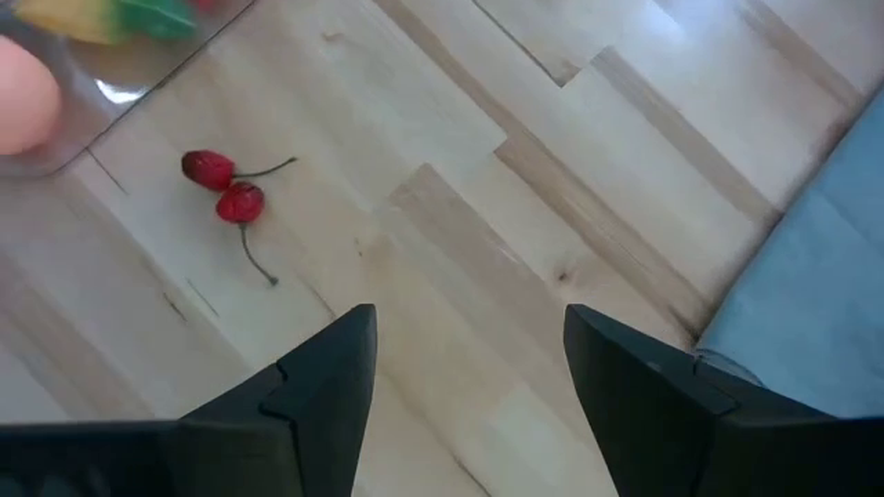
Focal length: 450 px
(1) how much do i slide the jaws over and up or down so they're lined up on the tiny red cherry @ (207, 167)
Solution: 11.9 cm left, then 1.6 cm up
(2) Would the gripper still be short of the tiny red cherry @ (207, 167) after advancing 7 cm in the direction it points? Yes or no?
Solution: yes
